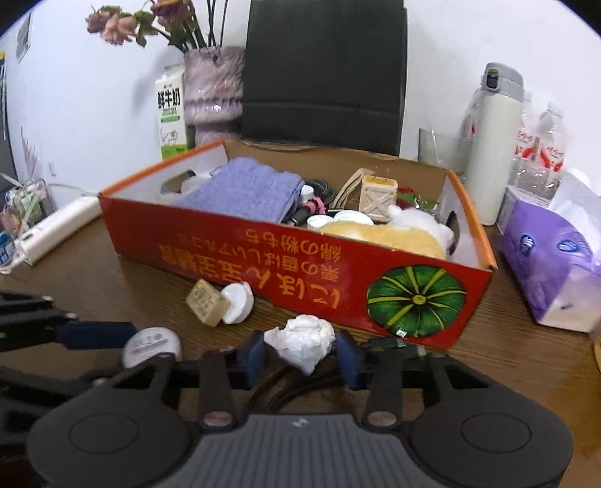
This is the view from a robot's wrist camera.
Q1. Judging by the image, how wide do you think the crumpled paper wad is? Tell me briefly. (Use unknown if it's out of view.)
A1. The crumpled paper wad: about 27 millimeters.

